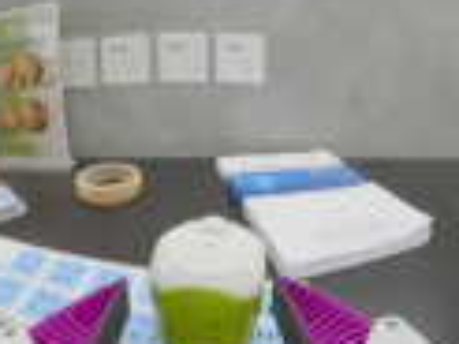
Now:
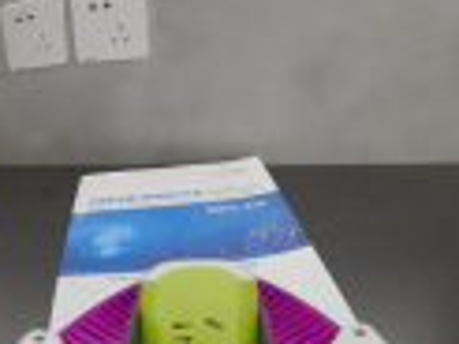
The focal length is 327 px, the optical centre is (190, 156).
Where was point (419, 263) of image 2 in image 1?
[430, 197]
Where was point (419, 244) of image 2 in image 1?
[428, 190]
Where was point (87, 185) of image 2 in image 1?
[224, 163]
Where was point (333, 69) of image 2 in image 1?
[366, 95]
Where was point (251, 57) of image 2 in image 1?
[321, 87]
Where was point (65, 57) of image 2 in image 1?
[205, 78]
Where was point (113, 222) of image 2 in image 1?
[260, 177]
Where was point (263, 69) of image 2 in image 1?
[327, 94]
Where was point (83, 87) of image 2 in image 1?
[215, 100]
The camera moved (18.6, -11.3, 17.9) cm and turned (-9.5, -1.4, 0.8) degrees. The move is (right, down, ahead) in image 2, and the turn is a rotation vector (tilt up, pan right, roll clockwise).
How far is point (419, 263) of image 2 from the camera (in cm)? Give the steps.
Match in image 1: (430, 197)
Lens distortion: too large to triangulate
Estimated depth ≈ 24.5 cm
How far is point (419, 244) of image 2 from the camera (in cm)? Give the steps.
Match in image 1: (428, 190)
Lens distortion: too large to triangulate
Estimated depth ≈ 26.7 cm
